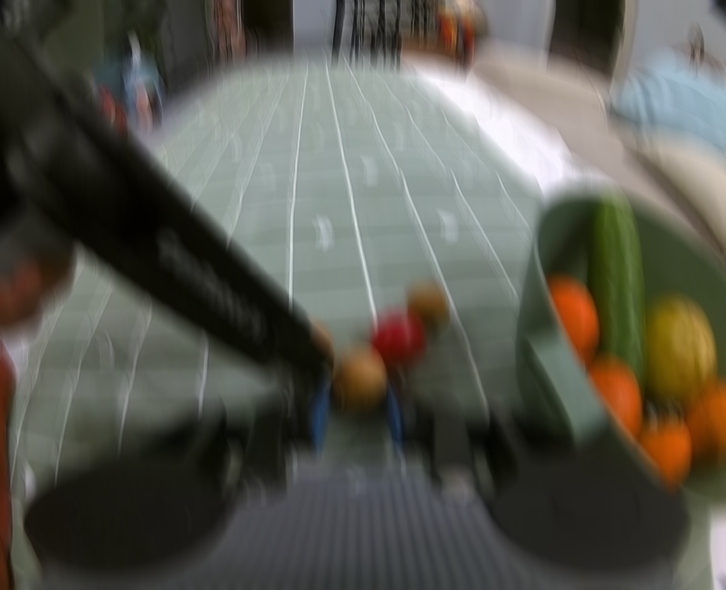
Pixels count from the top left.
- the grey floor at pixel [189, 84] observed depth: 239.5 cm
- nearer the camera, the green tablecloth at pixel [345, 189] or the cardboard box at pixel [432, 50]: the green tablecloth
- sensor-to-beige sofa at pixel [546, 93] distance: 69.6 cm
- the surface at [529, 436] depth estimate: 8.2 cm
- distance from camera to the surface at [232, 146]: 36.9 cm
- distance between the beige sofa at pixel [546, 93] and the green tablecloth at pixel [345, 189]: 78.0 cm
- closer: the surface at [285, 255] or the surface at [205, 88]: the surface at [285, 255]
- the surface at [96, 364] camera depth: 16.7 cm
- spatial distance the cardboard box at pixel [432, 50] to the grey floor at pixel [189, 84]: 211.7 cm
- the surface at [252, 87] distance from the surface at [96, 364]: 62.9 cm
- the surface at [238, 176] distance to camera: 31.3 cm
